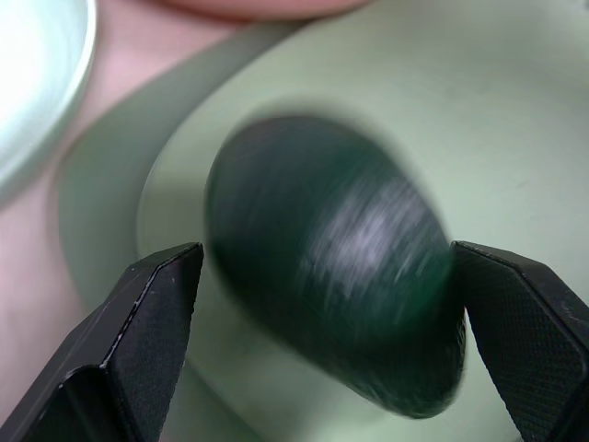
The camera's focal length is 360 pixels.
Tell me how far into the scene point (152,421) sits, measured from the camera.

6.8cm.

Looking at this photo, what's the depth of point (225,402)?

10.5cm.

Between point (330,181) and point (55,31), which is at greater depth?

Point (55,31).

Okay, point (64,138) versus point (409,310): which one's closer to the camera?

Point (409,310).

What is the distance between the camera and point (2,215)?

12.1cm.

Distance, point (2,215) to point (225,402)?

9.8cm.

